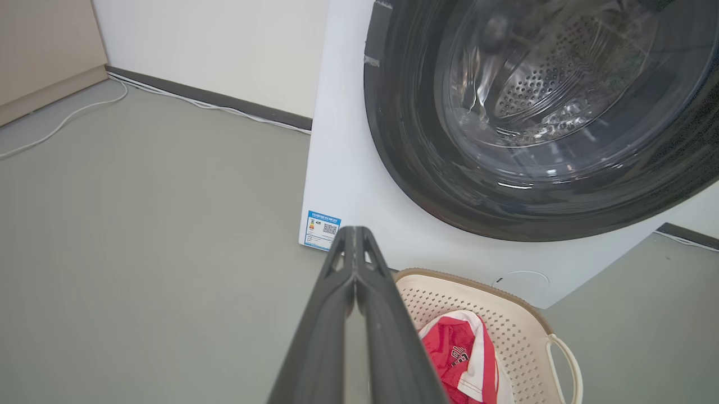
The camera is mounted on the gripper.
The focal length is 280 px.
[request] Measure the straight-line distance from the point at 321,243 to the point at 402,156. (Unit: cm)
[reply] 28.1 centimeters
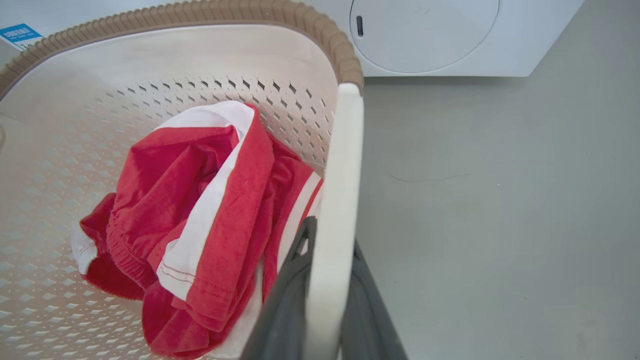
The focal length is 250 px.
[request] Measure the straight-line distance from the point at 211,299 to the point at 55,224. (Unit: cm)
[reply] 17.7 centimeters
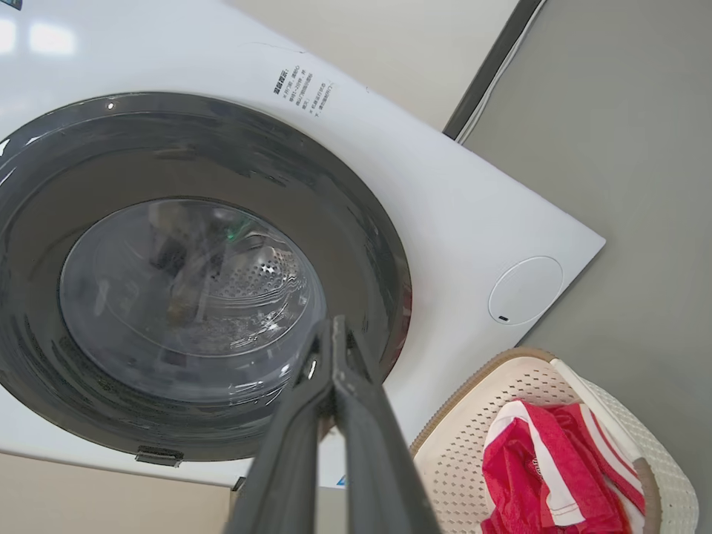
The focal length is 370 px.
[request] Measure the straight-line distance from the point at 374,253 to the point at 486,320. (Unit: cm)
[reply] 20.1 centimeters
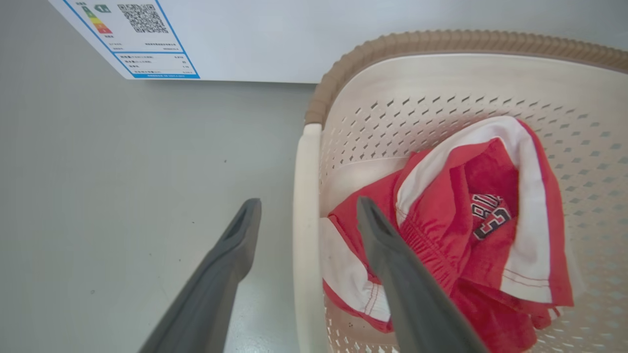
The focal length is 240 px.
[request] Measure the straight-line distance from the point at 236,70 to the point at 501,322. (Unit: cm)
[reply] 32.8 centimeters
